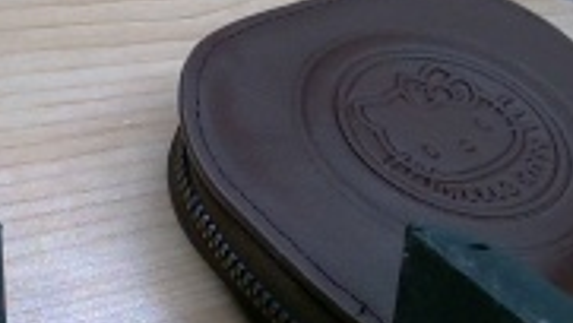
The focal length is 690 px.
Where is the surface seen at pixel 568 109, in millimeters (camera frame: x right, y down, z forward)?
(60, -11, 169)

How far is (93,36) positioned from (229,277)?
8.2 centimetres

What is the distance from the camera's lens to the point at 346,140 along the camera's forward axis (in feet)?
0.47

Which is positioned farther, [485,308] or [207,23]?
[207,23]

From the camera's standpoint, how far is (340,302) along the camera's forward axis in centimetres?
11.7

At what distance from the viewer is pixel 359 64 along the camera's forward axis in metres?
0.16

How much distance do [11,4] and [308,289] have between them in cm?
11.7

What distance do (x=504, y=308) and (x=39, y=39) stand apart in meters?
0.14

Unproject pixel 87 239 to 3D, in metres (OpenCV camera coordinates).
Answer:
(-0.041, 0.016, 0.138)

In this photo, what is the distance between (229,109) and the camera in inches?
5.44

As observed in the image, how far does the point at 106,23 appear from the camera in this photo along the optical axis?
0.19 m

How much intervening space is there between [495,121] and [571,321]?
8.6 cm

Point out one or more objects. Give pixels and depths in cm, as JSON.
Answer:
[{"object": "pouch", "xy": [428, 153], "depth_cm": 14.6}]

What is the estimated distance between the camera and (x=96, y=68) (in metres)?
0.17

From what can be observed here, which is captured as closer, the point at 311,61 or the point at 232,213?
the point at 232,213

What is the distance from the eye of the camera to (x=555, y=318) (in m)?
0.08

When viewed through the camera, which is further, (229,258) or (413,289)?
(229,258)

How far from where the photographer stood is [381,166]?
0.14m
